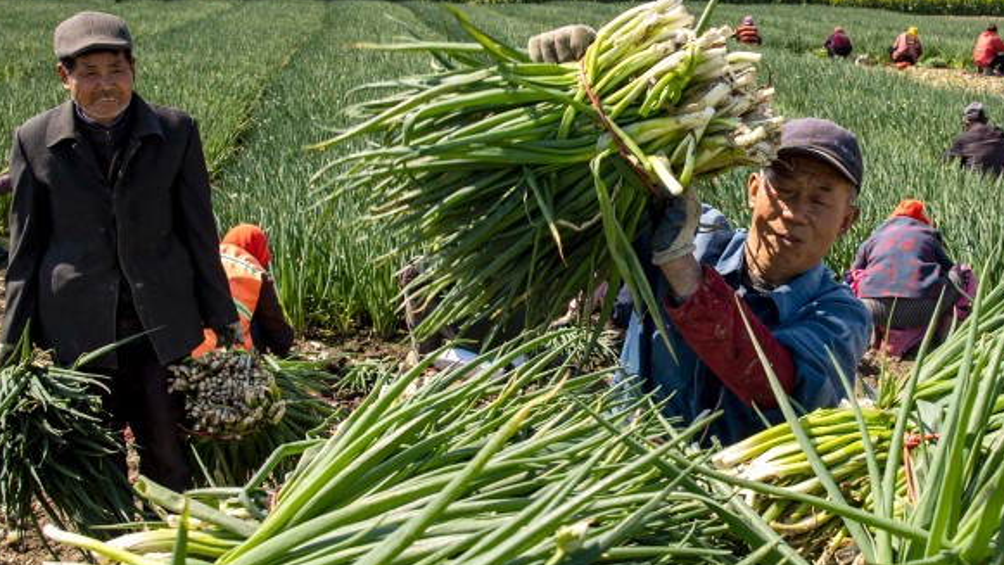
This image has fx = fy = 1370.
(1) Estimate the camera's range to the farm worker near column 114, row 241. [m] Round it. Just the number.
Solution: 4.4
